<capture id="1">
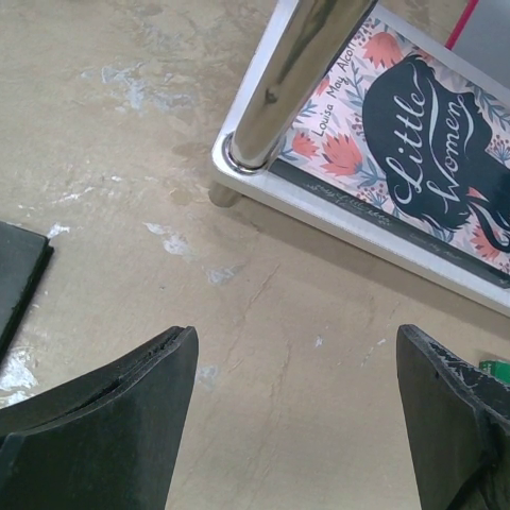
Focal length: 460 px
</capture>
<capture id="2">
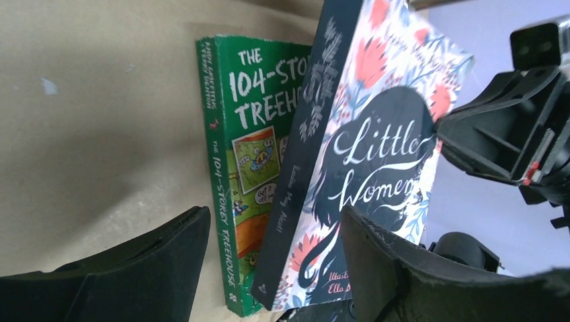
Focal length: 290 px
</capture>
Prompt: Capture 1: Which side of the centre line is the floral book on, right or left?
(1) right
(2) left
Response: (1) right

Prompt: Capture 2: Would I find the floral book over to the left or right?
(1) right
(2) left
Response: (1) right

